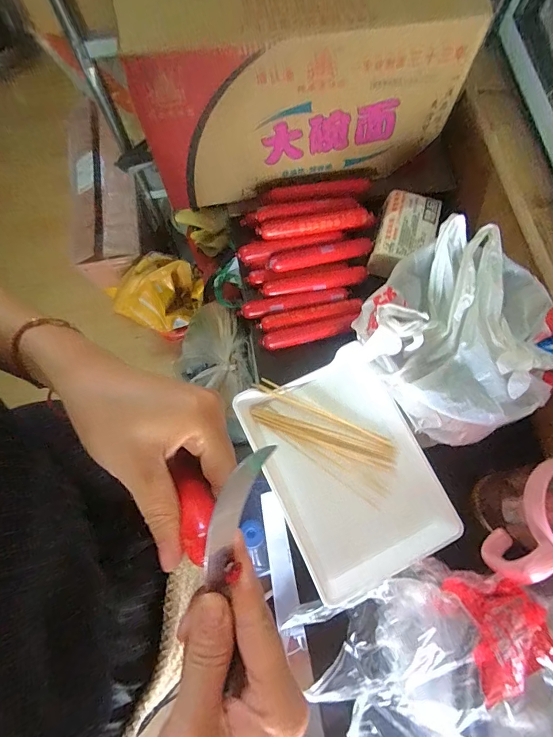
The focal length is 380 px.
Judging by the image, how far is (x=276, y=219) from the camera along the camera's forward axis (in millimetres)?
595

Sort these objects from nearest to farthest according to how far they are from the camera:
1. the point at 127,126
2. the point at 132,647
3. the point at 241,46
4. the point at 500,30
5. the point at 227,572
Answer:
the point at 227,572
the point at 132,647
the point at 241,46
the point at 500,30
the point at 127,126

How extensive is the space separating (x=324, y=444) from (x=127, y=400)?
38.7cm

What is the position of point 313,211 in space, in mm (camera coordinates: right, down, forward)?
(59, -243, 590)

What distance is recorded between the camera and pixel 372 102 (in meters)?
0.51

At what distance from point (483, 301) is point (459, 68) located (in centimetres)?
30.1

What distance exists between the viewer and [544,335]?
463 mm

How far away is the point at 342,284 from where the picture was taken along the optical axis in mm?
601

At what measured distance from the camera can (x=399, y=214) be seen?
0.59 metres

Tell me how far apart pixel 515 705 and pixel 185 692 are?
1.136 ft

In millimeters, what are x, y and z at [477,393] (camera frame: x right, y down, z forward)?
(242, 30, 443)

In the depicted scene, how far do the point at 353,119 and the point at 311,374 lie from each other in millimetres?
360

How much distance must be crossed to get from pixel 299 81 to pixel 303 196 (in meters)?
0.15

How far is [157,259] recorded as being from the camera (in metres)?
1.14

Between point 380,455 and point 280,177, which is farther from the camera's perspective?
point 280,177

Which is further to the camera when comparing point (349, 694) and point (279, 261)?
point (279, 261)

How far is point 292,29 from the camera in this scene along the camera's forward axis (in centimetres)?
42.2

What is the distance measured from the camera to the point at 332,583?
48.5 cm

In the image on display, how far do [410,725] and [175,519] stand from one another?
39.1cm

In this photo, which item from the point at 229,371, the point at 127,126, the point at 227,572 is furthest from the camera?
the point at 127,126

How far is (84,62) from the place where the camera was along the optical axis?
2.441ft

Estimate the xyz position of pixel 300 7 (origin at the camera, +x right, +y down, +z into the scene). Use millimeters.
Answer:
(28, -399, 426)

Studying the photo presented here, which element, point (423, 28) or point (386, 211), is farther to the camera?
point (386, 211)
